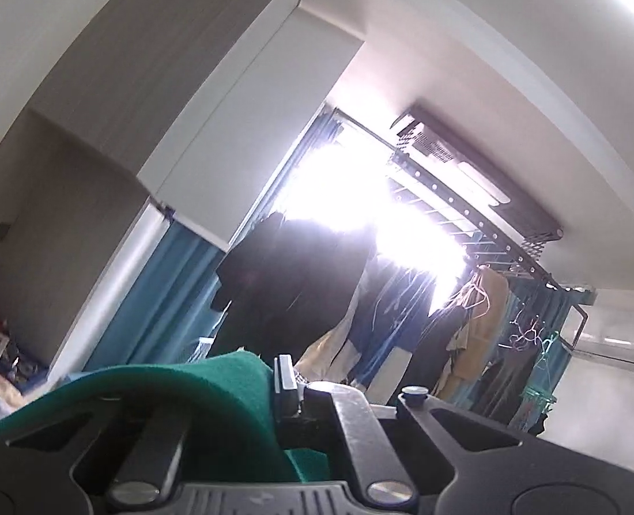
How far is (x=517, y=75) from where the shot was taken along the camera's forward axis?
1.54 m

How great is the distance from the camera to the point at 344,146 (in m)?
2.50

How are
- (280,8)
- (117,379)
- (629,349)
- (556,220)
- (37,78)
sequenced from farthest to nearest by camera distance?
(556,220) → (629,349) → (280,8) → (37,78) → (117,379)

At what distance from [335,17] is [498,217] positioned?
1.47m

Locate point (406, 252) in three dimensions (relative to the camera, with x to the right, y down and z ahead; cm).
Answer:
(43.9, -2.8, 210.0)

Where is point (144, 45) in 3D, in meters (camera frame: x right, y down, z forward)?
(-0.555, -0.714, 1.243)

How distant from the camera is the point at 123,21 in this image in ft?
4.02

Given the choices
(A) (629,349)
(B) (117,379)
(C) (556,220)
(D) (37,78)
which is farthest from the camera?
(C) (556,220)

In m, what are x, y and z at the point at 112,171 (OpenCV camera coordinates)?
(-0.796, -0.346, 1.555)

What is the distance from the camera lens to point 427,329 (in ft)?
6.07

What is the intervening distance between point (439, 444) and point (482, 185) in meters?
2.39

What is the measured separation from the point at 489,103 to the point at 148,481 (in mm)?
2041

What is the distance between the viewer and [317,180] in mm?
2462

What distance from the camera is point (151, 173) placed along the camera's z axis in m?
1.41

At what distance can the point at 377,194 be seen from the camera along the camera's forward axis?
2054mm

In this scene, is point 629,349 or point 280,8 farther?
point 629,349

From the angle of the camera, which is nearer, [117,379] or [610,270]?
[117,379]

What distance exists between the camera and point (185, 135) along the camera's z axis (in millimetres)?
1529

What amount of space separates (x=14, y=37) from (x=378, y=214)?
160.4cm

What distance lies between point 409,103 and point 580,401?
203.6cm

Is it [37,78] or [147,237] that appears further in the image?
[147,237]

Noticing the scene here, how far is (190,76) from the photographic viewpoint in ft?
4.20

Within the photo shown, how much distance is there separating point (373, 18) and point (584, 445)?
247.2 cm
